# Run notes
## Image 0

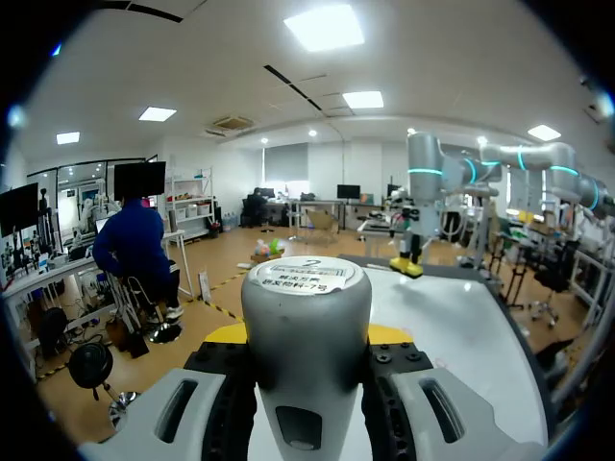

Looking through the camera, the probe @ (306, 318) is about 0.06 m away.
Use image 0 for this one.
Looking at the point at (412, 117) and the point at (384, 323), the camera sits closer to the point at (384, 323).
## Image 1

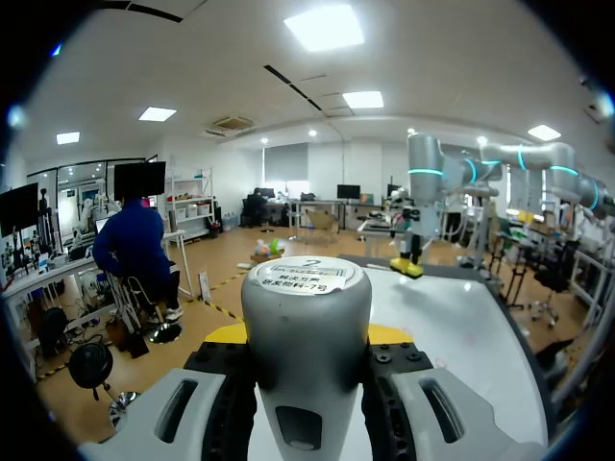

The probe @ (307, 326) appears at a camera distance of 0.06 m.
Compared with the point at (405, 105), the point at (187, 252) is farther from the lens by 0.71 m.
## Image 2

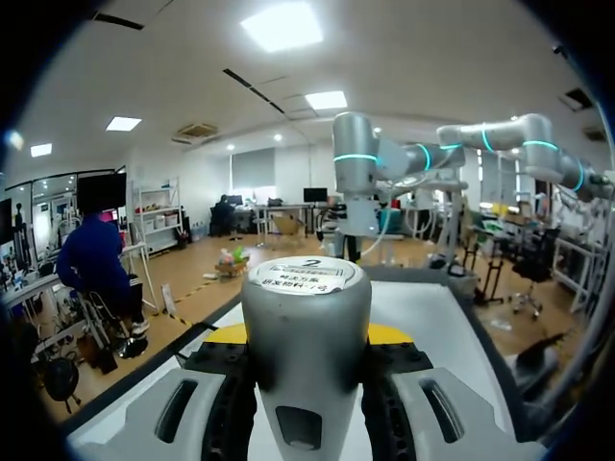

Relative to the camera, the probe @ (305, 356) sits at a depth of 0.06 m.
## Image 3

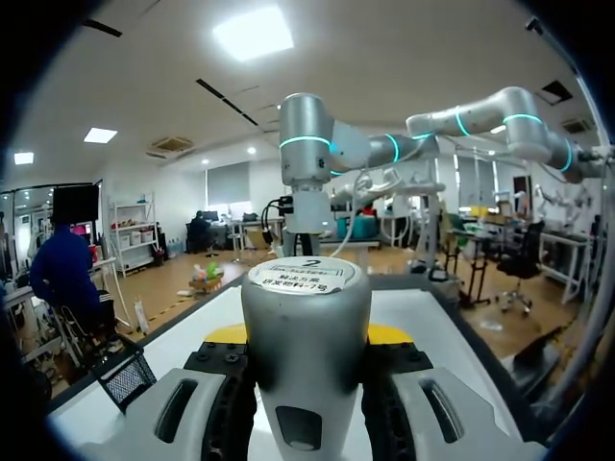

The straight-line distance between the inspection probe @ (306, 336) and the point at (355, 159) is 0.43 m.
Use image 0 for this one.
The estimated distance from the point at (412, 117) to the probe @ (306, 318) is 4.25 m.
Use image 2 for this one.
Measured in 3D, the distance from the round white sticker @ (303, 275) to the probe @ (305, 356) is 0.03 m.
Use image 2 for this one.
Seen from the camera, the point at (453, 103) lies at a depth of 2.16 m.
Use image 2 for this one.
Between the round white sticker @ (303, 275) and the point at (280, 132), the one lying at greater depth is the point at (280, 132).
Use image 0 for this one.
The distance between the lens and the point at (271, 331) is 0.06 m.
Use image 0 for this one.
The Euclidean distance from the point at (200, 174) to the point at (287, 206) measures 2.52 m.
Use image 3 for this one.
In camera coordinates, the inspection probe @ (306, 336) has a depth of 0.06 m.
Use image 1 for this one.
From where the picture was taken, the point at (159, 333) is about 1.19 m away.
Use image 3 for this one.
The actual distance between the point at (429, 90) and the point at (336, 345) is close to 3.25 m.
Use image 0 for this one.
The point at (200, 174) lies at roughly 4.33 m from the camera.
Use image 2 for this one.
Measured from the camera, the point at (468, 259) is 2.37 m away.
